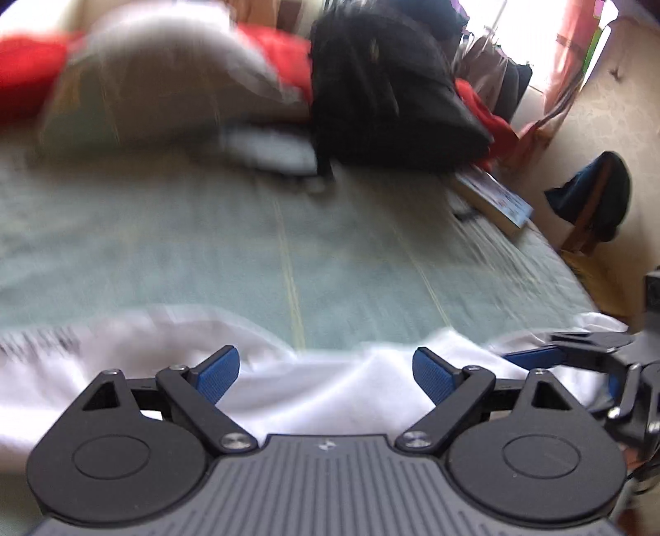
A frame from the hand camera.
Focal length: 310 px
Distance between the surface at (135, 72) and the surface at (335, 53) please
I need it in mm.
Approximately 324 millimeters.
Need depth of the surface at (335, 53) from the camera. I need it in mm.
Approximately 417 millimeters.
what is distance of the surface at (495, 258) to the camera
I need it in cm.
Approximately 44.8 centimeters.
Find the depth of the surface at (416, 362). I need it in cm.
Approximately 13.4 centimeters.
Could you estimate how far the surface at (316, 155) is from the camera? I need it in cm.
Approximately 48.3 centimeters.
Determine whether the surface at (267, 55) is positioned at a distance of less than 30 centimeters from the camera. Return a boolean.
False
